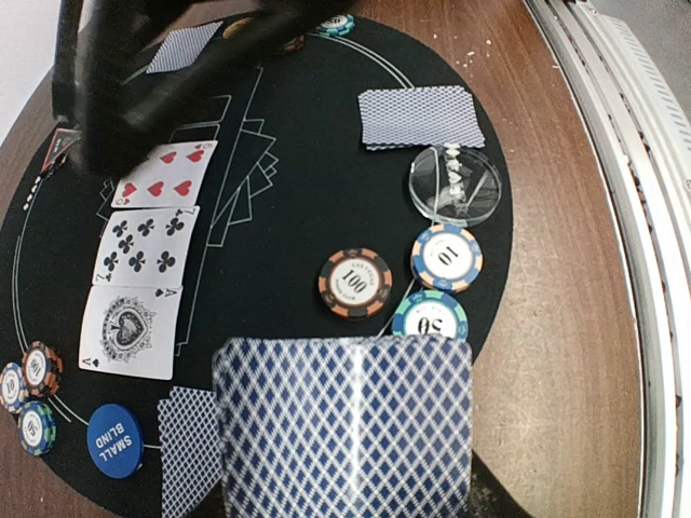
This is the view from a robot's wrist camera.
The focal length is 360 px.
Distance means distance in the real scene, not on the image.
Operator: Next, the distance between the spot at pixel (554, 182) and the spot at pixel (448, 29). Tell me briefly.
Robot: Estimated: 19.8cm.
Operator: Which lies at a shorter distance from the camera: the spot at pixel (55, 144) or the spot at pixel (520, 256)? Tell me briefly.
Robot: I'd say the spot at pixel (520, 256).
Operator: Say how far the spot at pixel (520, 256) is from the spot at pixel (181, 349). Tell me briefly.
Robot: Straight line: 21.5cm.
